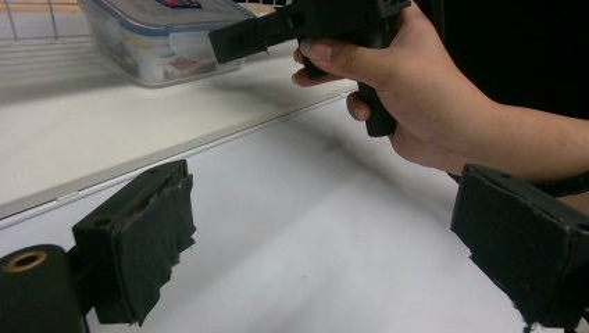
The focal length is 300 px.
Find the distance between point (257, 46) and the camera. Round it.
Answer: approximately 0.21 m
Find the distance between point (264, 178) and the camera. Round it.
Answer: approximately 0.22 m
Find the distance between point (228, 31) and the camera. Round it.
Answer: approximately 0.21 m
